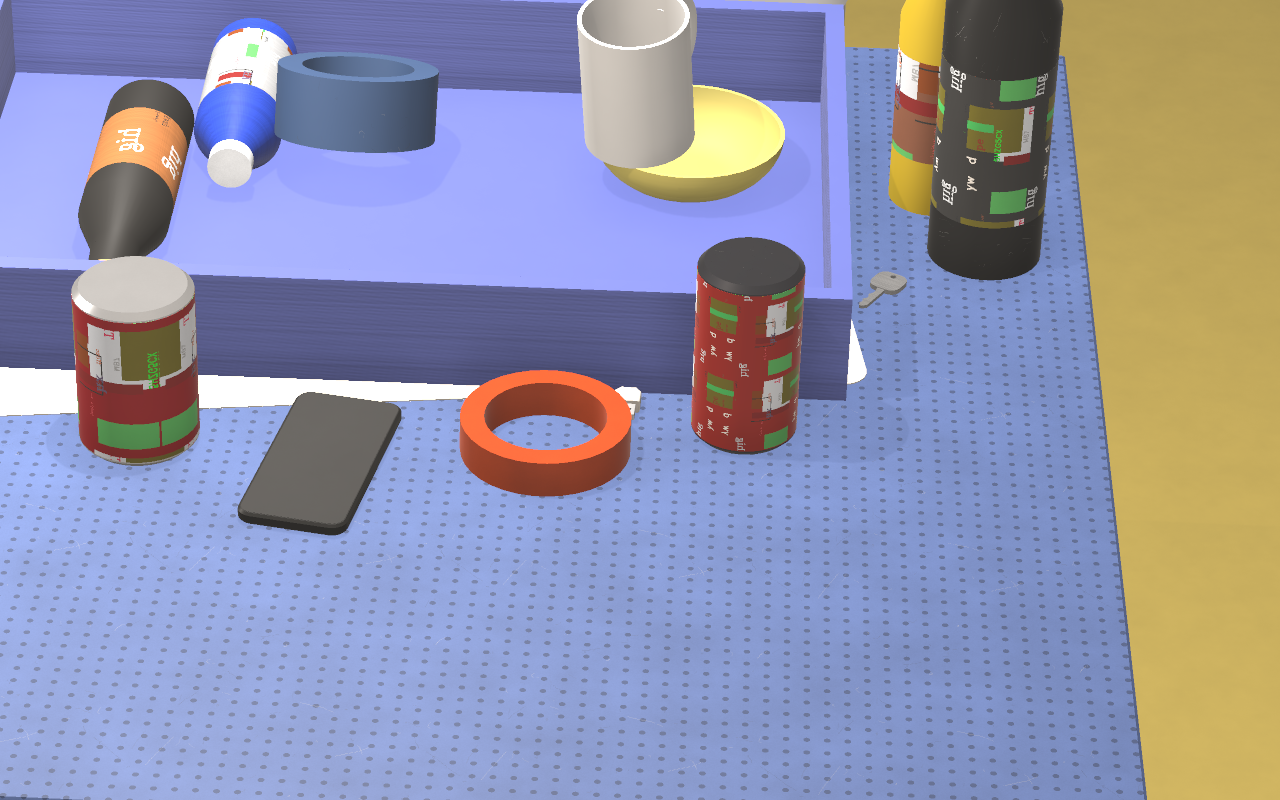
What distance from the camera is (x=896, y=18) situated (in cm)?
498.8

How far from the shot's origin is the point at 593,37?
2721 millimetres

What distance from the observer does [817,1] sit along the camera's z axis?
4.035 m

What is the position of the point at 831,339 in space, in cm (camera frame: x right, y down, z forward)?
(12.0, -3.8, 253.7)

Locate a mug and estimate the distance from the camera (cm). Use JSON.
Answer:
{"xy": [637, 79], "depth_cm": 267.3}

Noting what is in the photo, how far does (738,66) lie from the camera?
287.2cm

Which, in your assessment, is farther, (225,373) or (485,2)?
(485,2)

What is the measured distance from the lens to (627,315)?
8.307 feet

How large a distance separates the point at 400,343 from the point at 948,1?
420mm

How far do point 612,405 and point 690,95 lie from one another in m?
0.299

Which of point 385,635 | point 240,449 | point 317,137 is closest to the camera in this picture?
point 385,635

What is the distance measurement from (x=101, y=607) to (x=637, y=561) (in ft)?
1.040

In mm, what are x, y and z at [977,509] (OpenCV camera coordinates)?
(205, 67, 2463)

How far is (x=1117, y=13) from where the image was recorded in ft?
16.454

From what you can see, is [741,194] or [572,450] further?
[741,194]

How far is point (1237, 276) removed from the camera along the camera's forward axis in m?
4.489

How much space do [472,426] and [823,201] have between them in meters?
0.376

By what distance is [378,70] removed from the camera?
2772 mm
